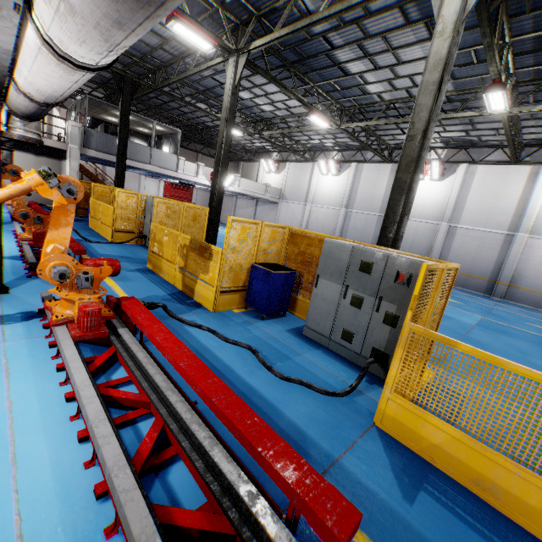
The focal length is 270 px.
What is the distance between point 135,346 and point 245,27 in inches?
477

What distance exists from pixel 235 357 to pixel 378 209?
20637mm

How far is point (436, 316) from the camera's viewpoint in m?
4.89

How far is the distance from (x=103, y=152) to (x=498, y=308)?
24.6m

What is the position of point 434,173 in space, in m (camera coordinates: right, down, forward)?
(11.26, -6.72, 18.62)

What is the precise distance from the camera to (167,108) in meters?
22.4

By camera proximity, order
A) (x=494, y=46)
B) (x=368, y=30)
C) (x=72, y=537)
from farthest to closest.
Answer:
(x=368, y=30), (x=494, y=46), (x=72, y=537)

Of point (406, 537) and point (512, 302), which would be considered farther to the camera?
point (512, 302)

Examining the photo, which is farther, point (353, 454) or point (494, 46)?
point (494, 46)

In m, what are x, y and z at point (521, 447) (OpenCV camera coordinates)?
(3.49, 2.46, 3.78)

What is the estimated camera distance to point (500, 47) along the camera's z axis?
27.6 ft

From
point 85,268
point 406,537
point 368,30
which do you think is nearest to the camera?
point 406,537

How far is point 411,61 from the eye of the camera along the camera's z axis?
10.4 metres

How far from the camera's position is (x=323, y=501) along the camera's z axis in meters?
1.88

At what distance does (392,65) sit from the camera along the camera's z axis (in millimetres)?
10930

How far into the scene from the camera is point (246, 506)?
2096mm

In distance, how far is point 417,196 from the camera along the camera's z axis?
782 inches

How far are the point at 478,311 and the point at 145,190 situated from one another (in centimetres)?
3199

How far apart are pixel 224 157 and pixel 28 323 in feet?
28.9

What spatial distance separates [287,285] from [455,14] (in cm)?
645

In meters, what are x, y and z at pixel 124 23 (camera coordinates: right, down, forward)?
(-0.71, -1.21, 1.32)

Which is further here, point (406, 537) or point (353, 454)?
point (353, 454)

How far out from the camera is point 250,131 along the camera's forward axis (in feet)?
67.3
